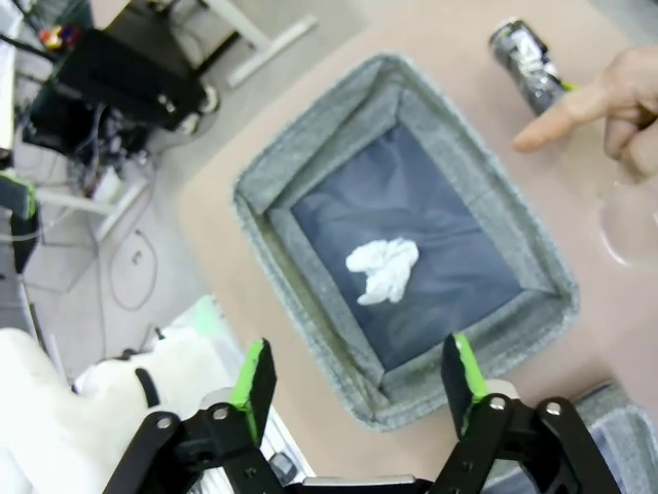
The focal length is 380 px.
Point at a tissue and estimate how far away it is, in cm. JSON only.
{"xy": [381, 270], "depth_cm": 35.5}
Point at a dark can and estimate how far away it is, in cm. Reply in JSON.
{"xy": [525, 60], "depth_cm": 29.5}
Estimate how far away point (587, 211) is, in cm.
30.8
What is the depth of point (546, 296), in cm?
30.6
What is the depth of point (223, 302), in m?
0.46
